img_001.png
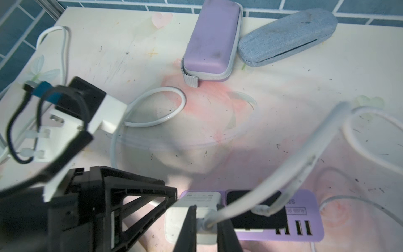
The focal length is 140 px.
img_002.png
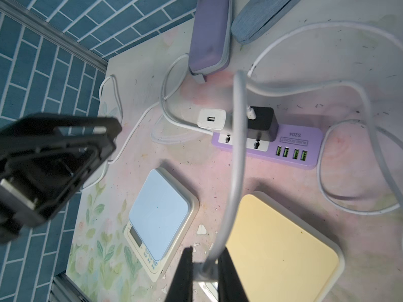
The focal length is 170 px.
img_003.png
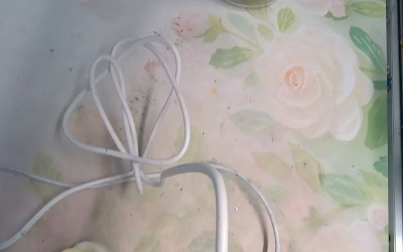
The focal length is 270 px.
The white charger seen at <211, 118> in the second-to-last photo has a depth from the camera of 23.6cm.
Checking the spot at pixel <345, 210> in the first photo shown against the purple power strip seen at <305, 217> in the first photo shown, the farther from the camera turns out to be the spot at pixel <345, 210> in the first photo shown.
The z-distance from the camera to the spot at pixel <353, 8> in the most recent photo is 36.2cm.
